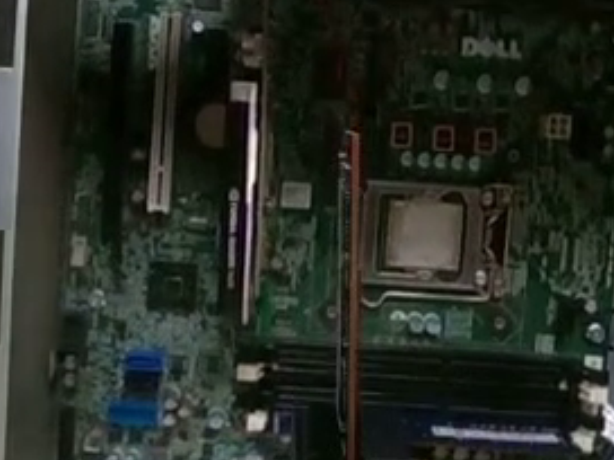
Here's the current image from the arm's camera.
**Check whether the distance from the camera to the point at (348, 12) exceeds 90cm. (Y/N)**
N.

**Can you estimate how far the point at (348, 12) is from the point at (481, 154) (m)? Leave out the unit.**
0.086

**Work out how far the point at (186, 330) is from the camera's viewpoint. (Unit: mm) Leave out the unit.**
403

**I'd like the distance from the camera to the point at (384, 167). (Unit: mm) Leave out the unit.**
395

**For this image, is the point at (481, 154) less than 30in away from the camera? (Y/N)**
Y.

